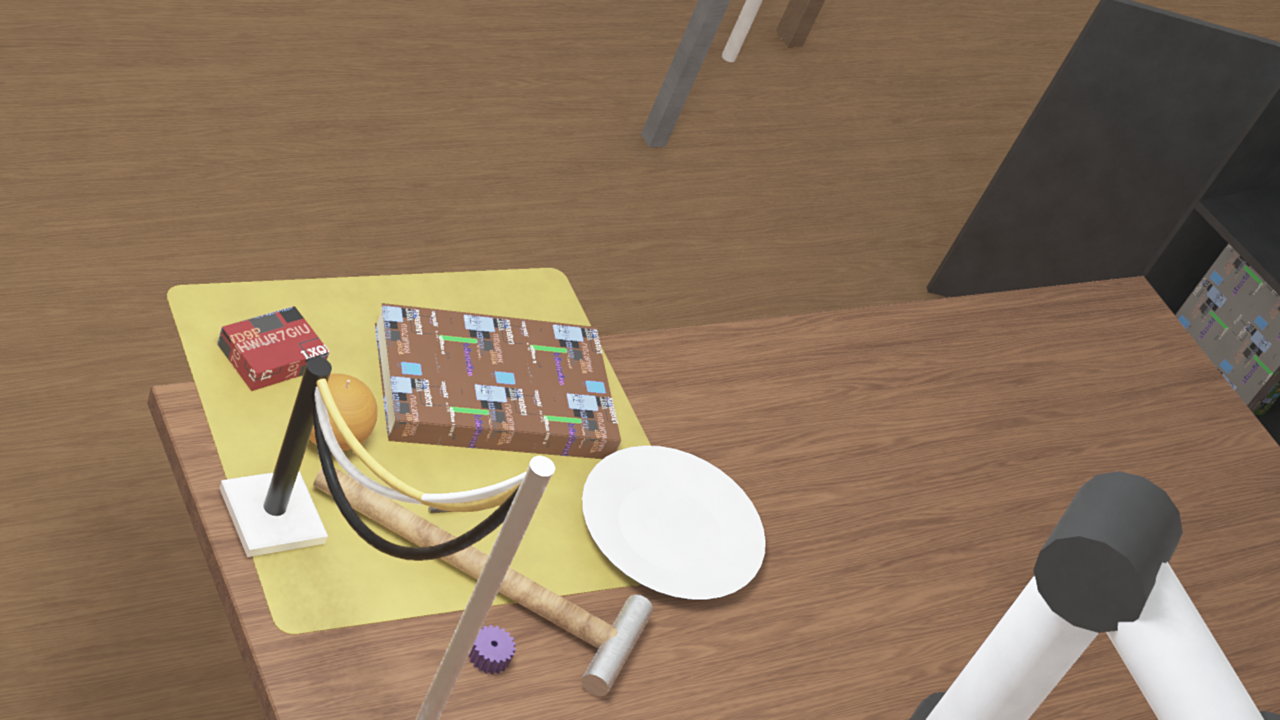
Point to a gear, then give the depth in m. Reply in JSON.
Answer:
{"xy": [492, 650], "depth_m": 1.678}

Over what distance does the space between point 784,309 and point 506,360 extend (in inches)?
51.24

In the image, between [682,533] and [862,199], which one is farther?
[862,199]

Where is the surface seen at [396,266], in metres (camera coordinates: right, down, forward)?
(-0.378, -0.145, 2.920)

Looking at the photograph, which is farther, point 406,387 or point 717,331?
point 717,331

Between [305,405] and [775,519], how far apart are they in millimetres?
554

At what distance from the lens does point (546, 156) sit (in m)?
3.24

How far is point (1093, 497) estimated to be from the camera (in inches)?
56.43

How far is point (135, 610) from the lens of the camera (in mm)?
2334

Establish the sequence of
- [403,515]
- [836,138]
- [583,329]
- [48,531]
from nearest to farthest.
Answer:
[403,515]
[583,329]
[48,531]
[836,138]

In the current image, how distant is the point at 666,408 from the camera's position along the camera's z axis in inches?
78.67

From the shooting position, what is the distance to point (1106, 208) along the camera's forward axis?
10.513ft

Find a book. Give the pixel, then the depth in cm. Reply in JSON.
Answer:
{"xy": [494, 383], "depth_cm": 189.3}

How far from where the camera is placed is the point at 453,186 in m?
3.10

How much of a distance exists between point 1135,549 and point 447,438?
0.72 metres

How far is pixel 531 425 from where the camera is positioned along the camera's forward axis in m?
1.87

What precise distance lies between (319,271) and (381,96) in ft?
1.53

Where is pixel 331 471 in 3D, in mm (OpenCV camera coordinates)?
(-260, 94, 1589)

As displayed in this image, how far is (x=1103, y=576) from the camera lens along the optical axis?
54.85 inches
